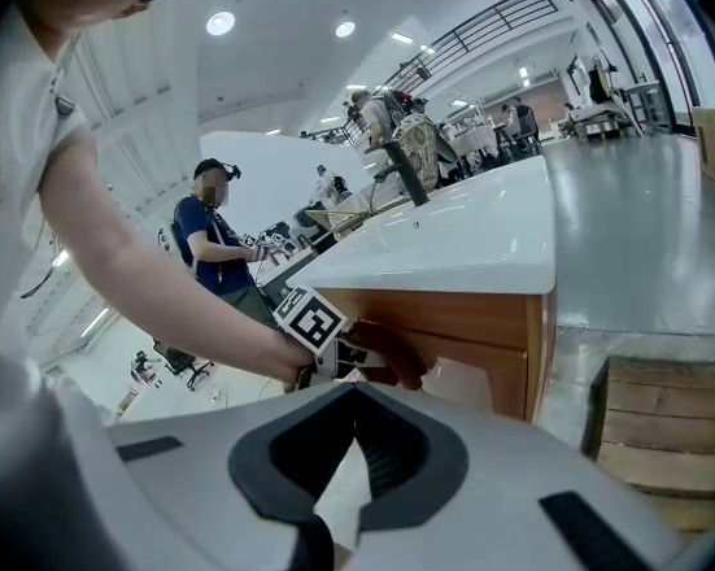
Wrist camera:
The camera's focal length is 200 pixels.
Pixel column 528, row 278 — depth?
[A] 20.5 cm
[B] 10.5 cm
[C] 5.4 cm

B

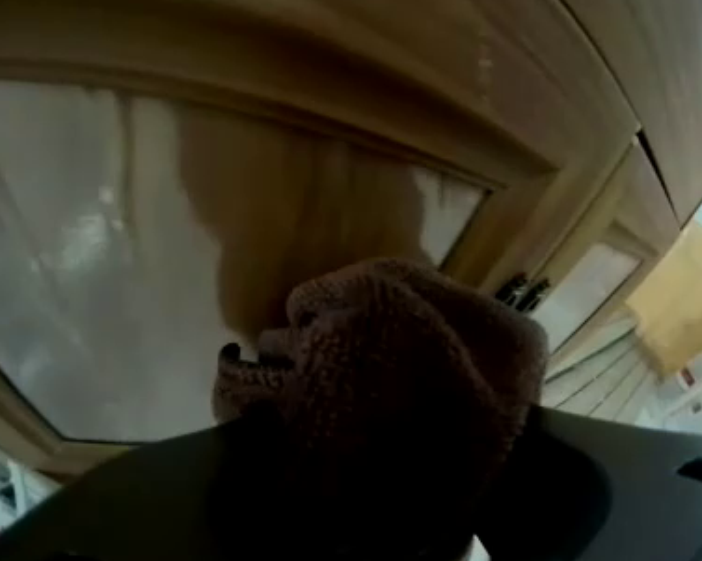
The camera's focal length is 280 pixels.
Pixel column 466, row 215 — depth?
[A] 32.3 cm
[B] 16.5 cm
[C] 63.2 cm
[D] 8.4 cm

D

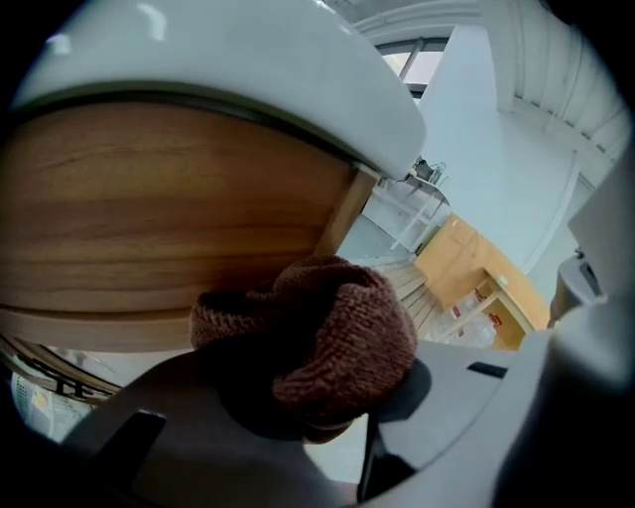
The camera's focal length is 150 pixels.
Pixel column 424, row 253 — depth?
[A] 116.7 cm
[B] 171.4 cm

B

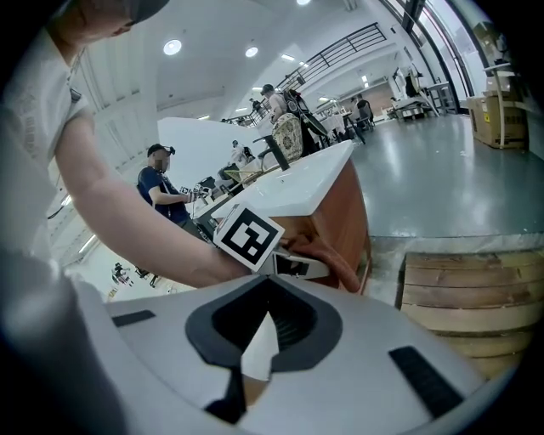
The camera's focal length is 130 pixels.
Pixel column 222, row 211 — depth?
[A] 59.4 cm
[B] 103.6 cm

A

